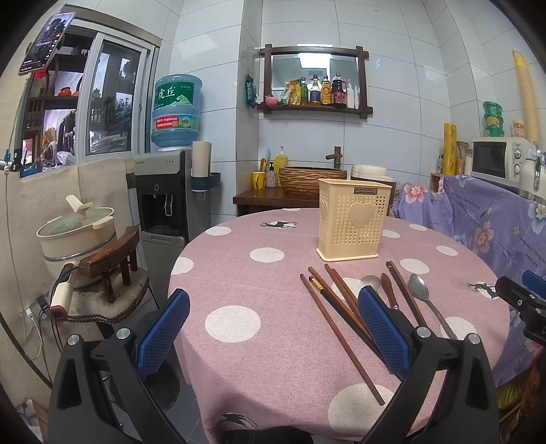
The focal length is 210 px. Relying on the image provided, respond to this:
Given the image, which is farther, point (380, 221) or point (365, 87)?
point (365, 87)

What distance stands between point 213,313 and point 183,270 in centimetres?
14.0

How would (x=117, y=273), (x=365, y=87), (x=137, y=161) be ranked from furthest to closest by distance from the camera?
1. (x=365, y=87)
2. (x=137, y=161)
3. (x=117, y=273)

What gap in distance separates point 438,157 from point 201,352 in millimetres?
1727

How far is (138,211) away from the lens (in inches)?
37.50

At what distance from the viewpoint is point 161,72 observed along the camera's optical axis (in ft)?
2.90

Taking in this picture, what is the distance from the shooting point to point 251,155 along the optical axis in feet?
4.18

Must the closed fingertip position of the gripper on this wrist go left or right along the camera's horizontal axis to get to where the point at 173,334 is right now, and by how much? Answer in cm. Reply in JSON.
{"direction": "left", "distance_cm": 4.8}

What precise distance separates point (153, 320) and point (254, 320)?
0.627 ft

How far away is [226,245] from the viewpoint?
472 millimetres

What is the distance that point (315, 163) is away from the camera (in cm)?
135.4

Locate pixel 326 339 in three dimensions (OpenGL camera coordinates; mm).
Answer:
(62, -128, -214)

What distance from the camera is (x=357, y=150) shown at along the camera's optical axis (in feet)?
4.15

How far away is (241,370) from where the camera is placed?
6.82 inches

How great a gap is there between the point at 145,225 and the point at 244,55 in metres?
1.13

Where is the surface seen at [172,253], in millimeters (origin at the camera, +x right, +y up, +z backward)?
(-515, -123, -969)

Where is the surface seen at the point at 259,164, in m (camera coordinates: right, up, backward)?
(-0.098, 0.457, -1.437)

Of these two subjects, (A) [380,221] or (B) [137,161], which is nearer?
(A) [380,221]

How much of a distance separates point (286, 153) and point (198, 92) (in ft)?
2.35

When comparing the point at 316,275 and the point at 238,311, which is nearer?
the point at 238,311

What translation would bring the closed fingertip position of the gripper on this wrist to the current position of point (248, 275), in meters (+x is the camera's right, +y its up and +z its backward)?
(-0.043, -0.045, -0.221)

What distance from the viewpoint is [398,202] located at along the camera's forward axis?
90.3cm

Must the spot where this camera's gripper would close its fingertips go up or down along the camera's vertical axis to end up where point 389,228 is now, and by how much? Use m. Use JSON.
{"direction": "up", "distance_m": 0.037}

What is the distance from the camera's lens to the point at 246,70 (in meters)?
0.99

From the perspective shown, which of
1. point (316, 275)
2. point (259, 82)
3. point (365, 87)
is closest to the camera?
point (316, 275)

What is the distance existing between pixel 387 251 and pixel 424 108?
4.502 feet

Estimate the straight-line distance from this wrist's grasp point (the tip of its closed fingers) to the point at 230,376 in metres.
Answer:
0.12
